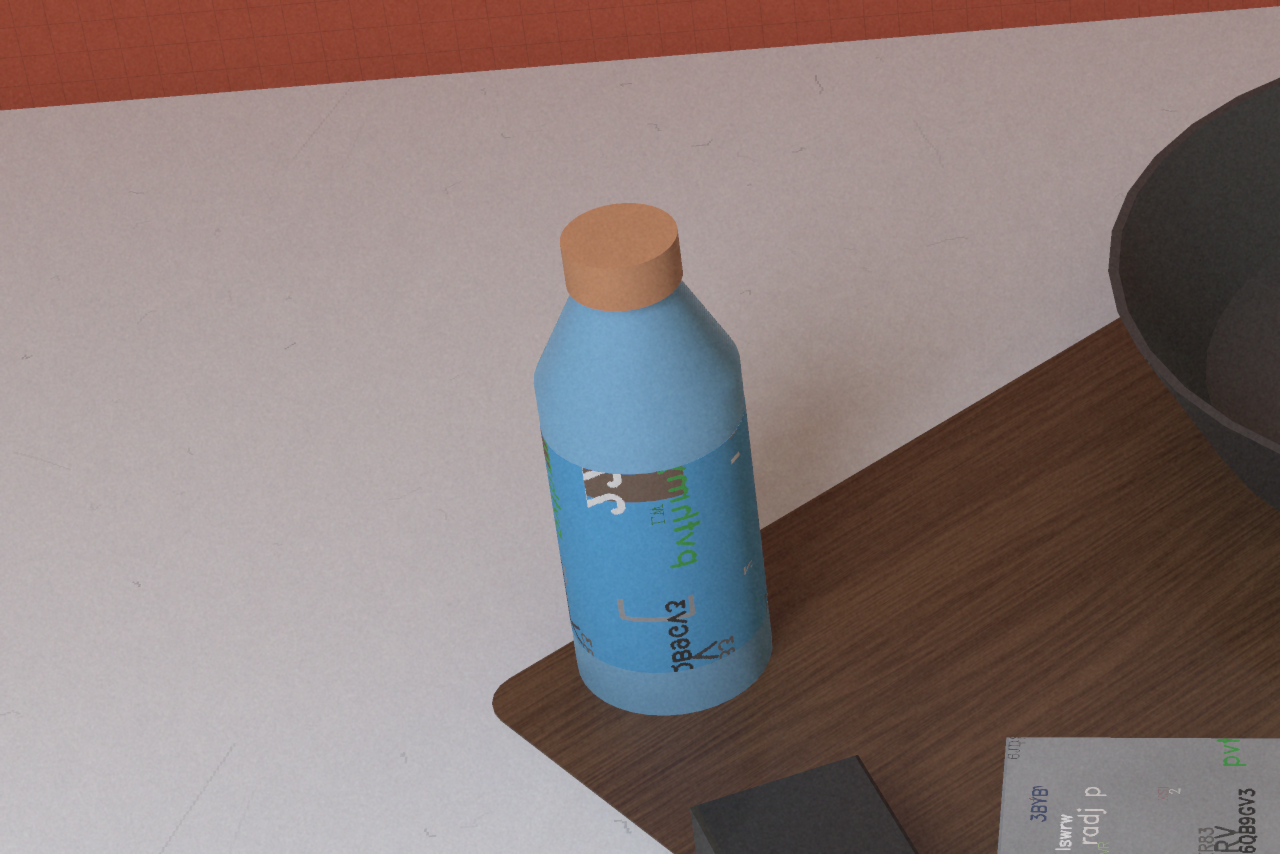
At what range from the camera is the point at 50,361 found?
1.14 meters

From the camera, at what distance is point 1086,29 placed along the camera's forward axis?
4.064ft

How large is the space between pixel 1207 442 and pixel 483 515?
211 millimetres

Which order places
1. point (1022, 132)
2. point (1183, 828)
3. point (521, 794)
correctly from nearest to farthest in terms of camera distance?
point (1183, 828) < point (521, 794) < point (1022, 132)

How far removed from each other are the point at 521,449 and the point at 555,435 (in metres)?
0.15

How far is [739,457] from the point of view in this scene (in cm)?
93.9

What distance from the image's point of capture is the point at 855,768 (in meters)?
0.91

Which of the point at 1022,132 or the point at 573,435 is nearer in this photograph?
the point at 573,435

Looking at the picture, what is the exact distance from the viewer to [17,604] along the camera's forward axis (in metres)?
1.04

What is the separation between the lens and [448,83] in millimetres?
1257

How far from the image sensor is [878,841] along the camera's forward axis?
888 millimetres

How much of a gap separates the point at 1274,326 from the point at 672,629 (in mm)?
235

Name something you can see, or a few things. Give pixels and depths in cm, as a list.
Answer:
- bottle (650, 474): 92.3 cm

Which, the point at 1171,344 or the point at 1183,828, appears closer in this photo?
the point at 1183,828

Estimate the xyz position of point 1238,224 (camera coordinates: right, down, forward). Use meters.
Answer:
(0.182, -0.062, 1.099)

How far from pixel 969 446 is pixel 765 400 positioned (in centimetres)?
6.7

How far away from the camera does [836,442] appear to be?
1063 mm

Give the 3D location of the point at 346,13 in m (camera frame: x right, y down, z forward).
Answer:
(-0.119, -0.168, 1.470)
